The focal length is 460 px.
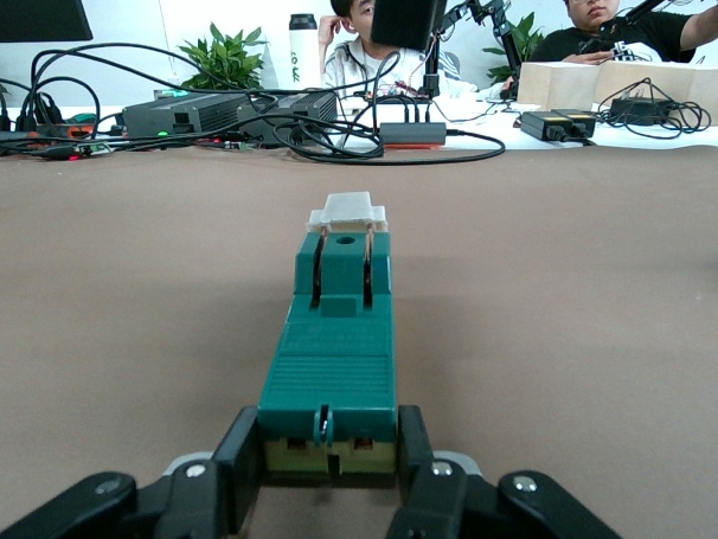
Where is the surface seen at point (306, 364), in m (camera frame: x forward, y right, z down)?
(0.157, -0.018, 0.033)

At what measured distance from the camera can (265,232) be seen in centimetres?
35.7

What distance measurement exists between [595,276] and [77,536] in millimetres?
275

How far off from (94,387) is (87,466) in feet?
0.149

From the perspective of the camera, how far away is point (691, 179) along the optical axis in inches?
18.11

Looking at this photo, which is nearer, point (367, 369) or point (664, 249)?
point (367, 369)

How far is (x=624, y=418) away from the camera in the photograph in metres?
0.169

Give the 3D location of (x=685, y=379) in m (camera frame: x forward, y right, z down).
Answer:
(0.187, 0.137, 0.046)

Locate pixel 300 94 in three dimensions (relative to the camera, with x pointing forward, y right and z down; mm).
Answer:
(789, -100, -299)

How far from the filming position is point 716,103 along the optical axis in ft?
2.467

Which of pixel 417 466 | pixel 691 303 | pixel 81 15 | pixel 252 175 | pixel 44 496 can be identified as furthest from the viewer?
pixel 81 15

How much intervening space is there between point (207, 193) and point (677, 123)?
0.756 metres

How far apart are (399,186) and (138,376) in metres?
0.321

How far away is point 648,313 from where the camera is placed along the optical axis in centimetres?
23.5

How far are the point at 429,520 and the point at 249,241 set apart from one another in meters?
0.280

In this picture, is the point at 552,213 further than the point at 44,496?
Yes

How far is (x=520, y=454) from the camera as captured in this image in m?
0.156

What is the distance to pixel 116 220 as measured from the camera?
0.392 metres

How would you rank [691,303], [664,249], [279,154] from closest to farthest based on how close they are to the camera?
[691,303], [664,249], [279,154]

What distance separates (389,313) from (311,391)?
0.052 metres

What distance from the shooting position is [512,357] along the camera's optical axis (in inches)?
8.08

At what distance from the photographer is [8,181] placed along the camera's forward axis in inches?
20.46

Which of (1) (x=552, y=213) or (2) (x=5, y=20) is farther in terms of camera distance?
(2) (x=5, y=20)
